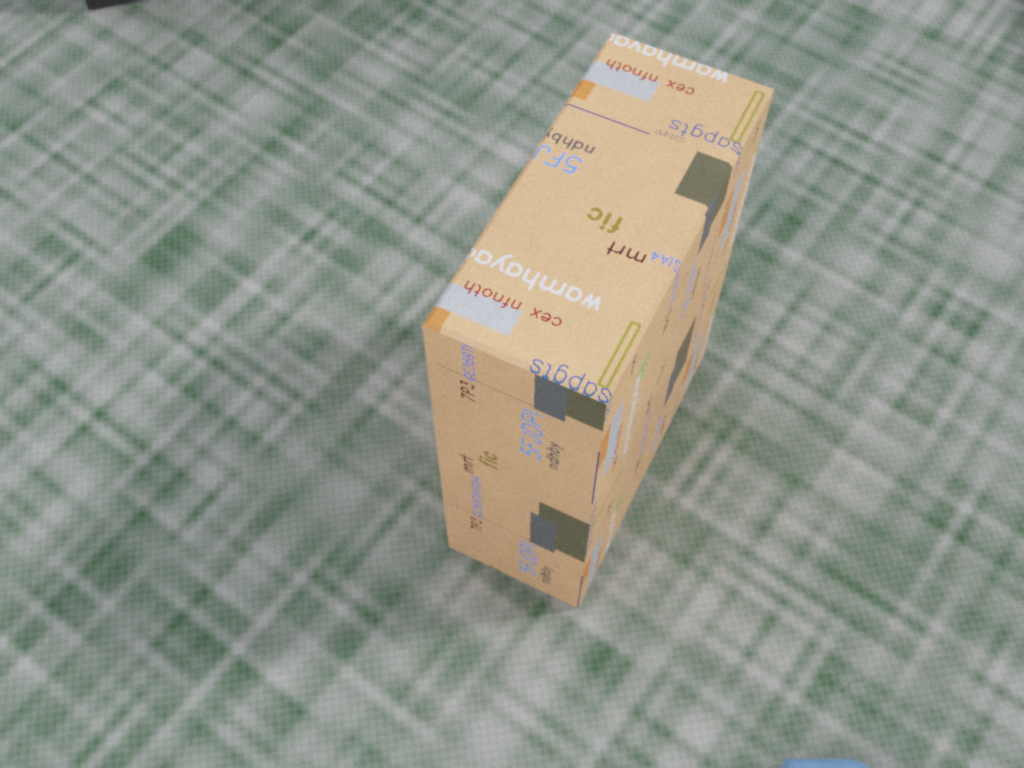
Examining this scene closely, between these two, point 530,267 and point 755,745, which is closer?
point 530,267

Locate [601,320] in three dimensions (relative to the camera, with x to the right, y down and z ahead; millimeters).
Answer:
(14, -10, 180)

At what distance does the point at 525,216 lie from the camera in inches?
7.47

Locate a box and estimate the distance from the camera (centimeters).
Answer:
(588, 311), 18.1 centimeters

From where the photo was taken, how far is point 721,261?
236 millimetres

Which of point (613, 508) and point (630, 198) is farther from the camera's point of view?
point (613, 508)

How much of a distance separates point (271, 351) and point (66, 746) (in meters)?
0.098

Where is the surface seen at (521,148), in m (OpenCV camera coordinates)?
(0.003, -0.063, 0.314)

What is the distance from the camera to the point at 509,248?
187mm

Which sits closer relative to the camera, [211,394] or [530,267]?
[530,267]

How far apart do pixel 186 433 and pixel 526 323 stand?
0.396 ft

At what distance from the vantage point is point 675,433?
270 mm

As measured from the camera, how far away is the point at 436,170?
0.310 m

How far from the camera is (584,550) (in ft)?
0.727

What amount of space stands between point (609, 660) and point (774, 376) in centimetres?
8.0

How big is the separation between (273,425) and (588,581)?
8.2cm

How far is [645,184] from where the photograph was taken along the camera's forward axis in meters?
0.193

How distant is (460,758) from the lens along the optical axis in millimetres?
233
